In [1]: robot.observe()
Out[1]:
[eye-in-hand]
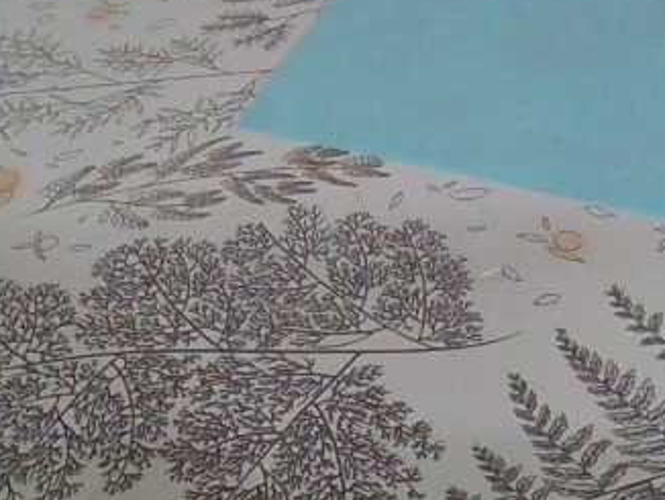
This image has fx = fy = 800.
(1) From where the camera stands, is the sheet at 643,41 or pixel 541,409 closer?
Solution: Pixel 541,409.
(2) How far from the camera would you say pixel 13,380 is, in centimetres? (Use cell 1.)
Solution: 20.4cm.
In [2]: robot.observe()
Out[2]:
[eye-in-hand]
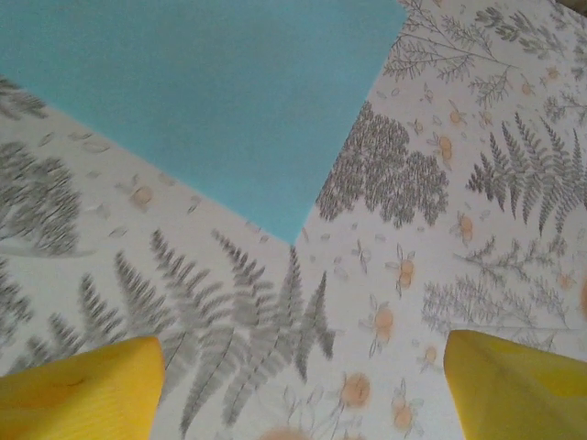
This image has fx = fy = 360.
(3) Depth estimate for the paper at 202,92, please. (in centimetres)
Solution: 19.8cm.
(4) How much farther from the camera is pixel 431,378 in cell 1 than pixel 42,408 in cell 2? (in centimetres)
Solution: 12.9cm.
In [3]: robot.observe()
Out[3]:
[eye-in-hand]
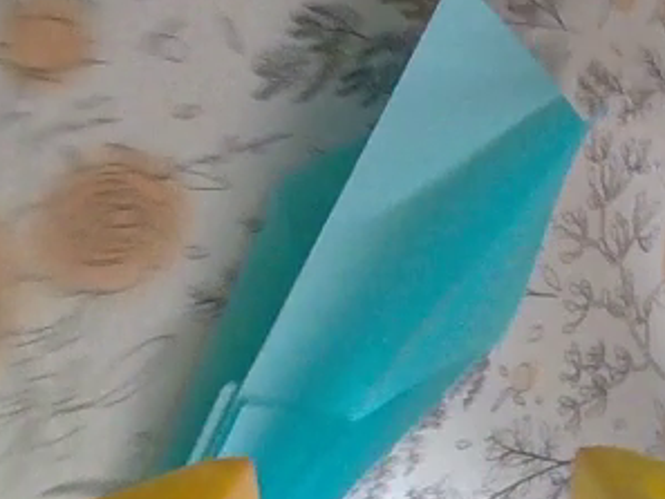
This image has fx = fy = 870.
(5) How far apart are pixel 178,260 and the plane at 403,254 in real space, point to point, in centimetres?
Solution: 5.3cm.
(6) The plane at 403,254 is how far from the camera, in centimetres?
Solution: 20.8cm.
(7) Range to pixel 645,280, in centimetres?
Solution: 29.6cm.
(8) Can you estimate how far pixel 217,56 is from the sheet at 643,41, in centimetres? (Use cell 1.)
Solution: 15.0cm.
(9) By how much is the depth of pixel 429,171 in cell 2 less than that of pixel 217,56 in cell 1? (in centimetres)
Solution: 4.6cm.
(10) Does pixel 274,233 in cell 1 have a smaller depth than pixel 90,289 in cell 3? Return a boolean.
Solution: False
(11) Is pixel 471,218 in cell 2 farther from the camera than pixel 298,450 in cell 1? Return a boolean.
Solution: True
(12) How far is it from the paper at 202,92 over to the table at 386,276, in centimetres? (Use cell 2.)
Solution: 15.6cm.
